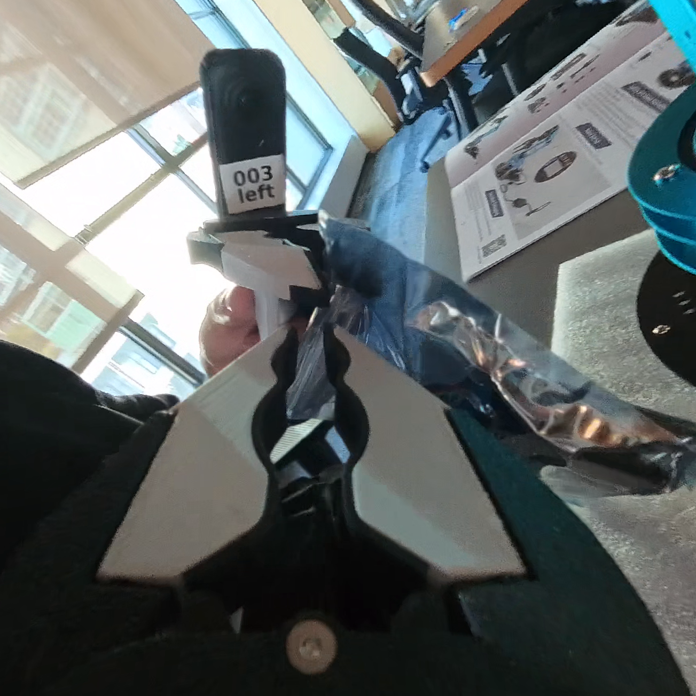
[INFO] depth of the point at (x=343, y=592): 30.4 cm
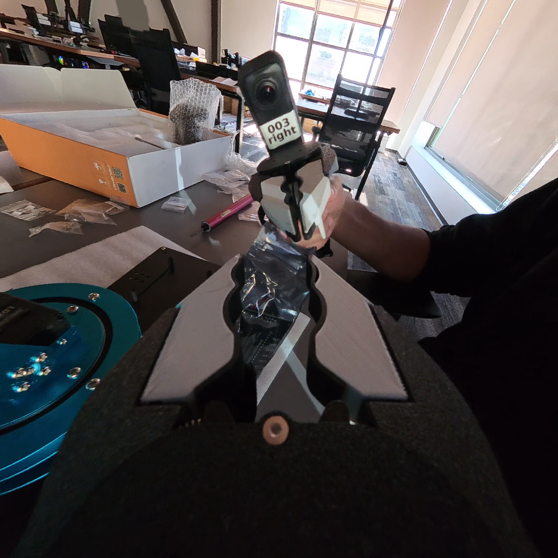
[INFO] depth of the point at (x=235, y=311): 10.1 cm
